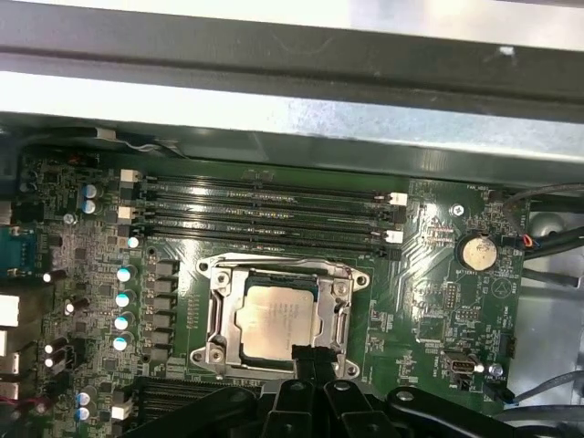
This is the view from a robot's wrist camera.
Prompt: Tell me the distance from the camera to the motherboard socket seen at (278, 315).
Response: ~21.1 cm.

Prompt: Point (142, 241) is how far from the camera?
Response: ~21.6 cm.

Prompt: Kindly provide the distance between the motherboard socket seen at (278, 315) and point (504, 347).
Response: ~13.8 cm.

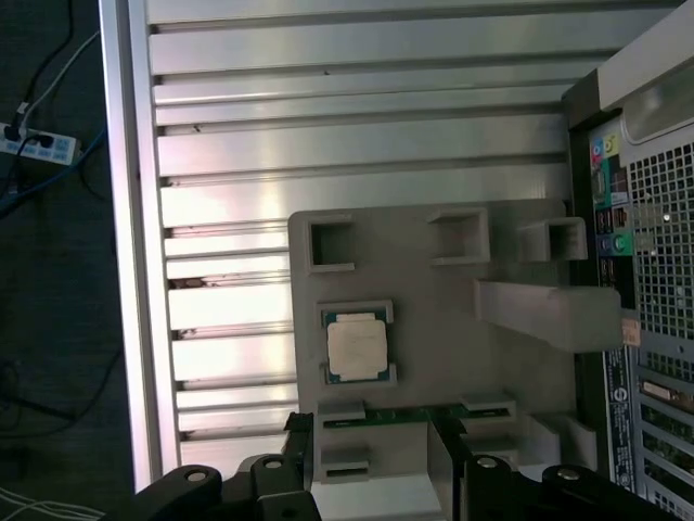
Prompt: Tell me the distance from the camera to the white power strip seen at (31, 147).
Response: ~111.6 cm.

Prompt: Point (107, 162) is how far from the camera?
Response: ~113.2 cm.

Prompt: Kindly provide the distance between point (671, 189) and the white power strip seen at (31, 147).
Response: ~136.5 cm.

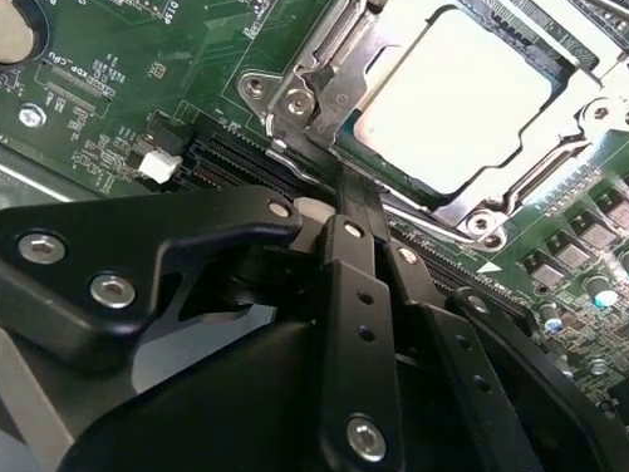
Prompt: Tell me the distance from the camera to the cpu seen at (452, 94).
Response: ~13.4 cm.

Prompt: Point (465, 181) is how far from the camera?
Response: ~15.1 cm.

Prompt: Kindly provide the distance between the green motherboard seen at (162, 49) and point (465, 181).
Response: ~9.7 cm.

